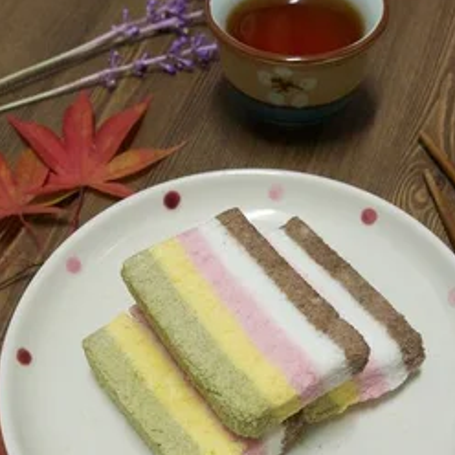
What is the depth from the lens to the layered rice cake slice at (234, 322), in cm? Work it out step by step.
Edge pixels: (175, 235), (304, 408)
Physical size parallel to the image plane ~ 7.6 cm
Size in the image = sqrt((304 - 175)**2 + (408 - 235)**2) = 216 px
Focal length ~ 800 px
Depth = focal length * physical size / size in the image = 800 * 7.6 / 216 = 28.1 cm
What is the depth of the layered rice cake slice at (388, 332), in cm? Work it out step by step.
Edge pixels: (295, 216), (317, 424)
Physical size parallel to the image plane ~ 7.5 cm
Size in the image = sqrt((317 - 295)**2 + (424 - 216)**2) = 209 px
Depth = focal length * physical size / size in the image = 800 * 7.5 / 209 = 28.7 cm
